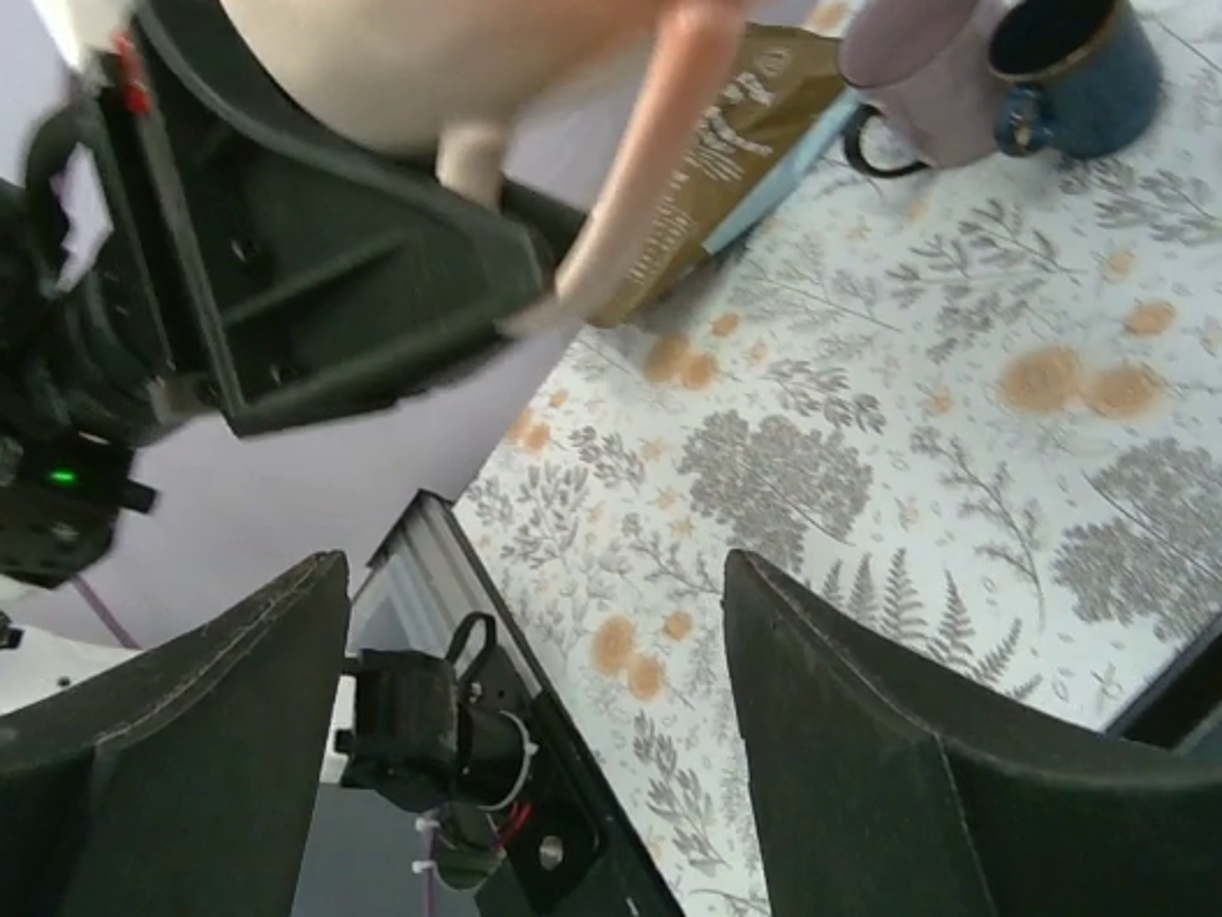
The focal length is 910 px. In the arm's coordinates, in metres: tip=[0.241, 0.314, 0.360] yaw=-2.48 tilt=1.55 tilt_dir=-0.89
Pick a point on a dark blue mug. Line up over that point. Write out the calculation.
Dark blue mug: at (1070, 56)
Where the gripper would land: (1203, 903)
Offset right in the image: about 0.109 m (measured in the arm's xy plane; from this camera angle, the point appears left of the landing spot)
Offset up in the image: about 0.340 m
Image right, in the arm's axes = (cos(yaw), sin(yaw)) = (cos(-2.48), sin(-2.48)) = (-0.789, -0.614)
Image up, in the arm's axes = (-sin(yaw), cos(yaw)) = (0.614, -0.789)
Move = offset right * image right + offset up * image up = 0.109 * (-0.789, -0.614) + 0.340 * (0.614, -0.789) = (0.123, -0.335) m
Target = tip + move = (0.241, 0.314) + (0.123, -0.335) = (0.364, -0.021) m
Length of the move = sqrt(0.123^2 + (-0.335)^2) = 0.357 m
Lined up to begin with (within 0.02 m)? 0.357 >= 0.02, so no
